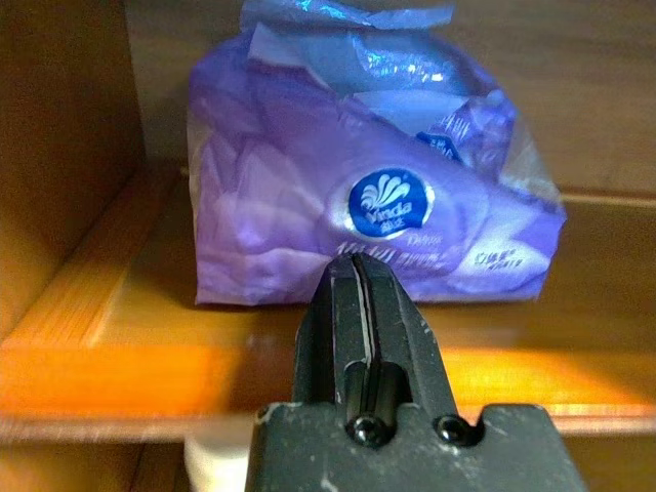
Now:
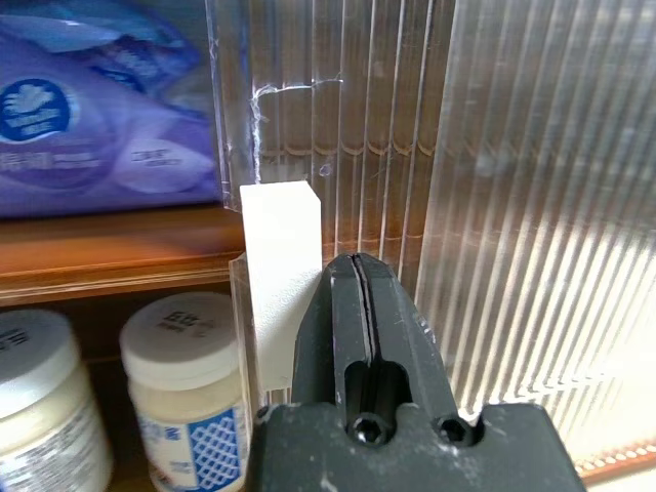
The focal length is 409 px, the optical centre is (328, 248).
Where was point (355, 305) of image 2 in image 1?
on the gripper
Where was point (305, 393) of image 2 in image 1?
on the gripper
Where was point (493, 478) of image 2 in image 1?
on the gripper
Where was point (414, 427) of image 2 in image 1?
on the gripper
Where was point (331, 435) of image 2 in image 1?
on the gripper
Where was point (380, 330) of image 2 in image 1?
on the gripper
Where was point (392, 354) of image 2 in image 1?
on the gripper
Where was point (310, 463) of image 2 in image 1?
on the gripper
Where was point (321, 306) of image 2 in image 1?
on the gripper
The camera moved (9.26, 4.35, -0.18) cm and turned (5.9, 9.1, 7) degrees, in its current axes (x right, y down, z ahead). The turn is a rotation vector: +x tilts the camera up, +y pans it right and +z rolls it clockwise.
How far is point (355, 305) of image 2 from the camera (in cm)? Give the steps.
Match in image 1: it moves with the camera, so can't triangulate
Depth by eye ~ 7.9 cm
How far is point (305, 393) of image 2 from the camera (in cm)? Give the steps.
Match in image 1: it moves with the camera, so can't triangulate
Depth by eye ~ 6.6 cm
